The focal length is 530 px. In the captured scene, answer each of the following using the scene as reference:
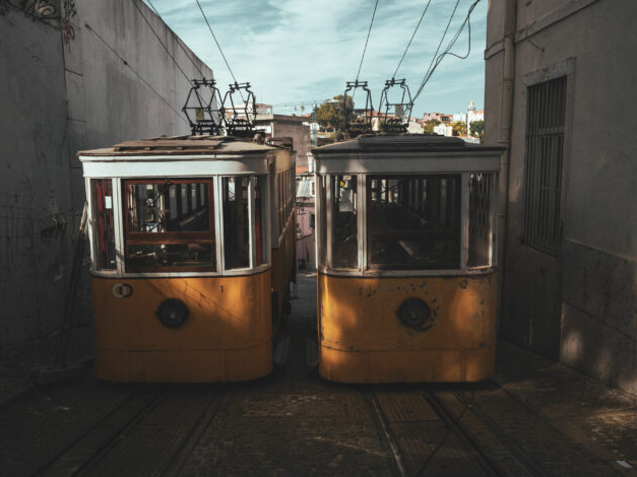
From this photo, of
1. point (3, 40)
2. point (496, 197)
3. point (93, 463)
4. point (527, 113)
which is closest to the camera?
point (93, 463)

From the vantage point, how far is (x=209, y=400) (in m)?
5.56

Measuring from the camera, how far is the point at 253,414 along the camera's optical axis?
203 inches

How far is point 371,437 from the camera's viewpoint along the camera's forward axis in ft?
15.2

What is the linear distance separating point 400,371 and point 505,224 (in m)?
4.68

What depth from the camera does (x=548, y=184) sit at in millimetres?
7921

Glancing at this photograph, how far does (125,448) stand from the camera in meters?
4.44

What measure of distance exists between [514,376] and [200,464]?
4.17m

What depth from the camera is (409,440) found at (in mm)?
4524

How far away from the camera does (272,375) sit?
629 centimetres

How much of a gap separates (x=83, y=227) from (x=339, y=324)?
299 centimetres

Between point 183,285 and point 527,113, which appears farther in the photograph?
point 527,113

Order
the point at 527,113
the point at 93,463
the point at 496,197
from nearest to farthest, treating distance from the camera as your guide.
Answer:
the point at 93,463 < the point at 496,197 < the point at 527,113

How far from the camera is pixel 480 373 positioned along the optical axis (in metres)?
5.71

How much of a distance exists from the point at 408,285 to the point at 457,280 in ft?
1.68

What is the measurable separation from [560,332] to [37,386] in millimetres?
6478

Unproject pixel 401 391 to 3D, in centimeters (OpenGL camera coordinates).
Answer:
(90, -166, -578)

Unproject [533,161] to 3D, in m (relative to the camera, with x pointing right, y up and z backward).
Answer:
(3.39, 1.21, -8.38)

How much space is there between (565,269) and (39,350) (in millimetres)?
7057

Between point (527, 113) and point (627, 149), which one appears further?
point (527, 113)

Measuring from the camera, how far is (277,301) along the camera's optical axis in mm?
6599

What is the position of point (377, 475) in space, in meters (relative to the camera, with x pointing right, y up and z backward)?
(0.44, -1.77, -3.98)

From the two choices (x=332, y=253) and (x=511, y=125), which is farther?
(x=511, y=125)
